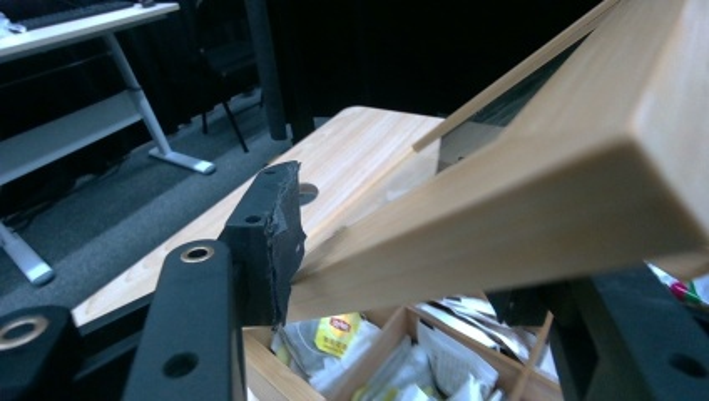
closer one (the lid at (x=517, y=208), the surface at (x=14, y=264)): The lid at (x=517, y=208).
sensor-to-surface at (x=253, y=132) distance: 2.09 m.
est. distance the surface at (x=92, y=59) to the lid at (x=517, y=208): 2.13 m.
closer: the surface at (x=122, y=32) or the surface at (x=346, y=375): The surface at (x=346, y=375).
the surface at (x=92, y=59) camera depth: 1.66 m.
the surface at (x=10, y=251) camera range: 1.44 m.
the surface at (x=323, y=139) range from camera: 0.55 m.
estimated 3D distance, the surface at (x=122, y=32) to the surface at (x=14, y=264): 1.17 m.
